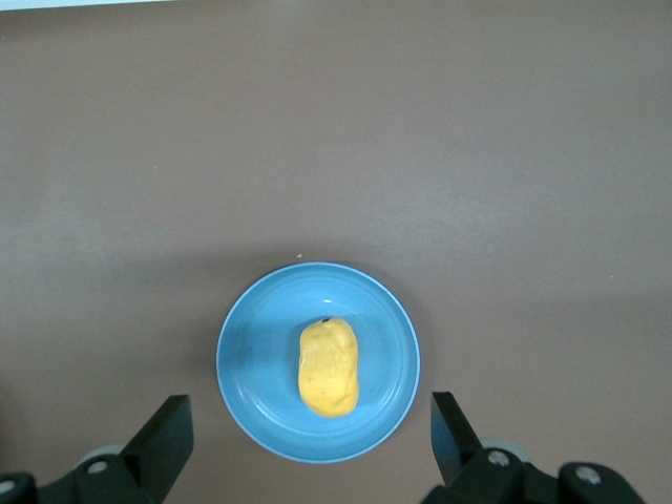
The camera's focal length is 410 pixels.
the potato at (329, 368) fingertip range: 8.1 in
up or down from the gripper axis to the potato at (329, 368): down
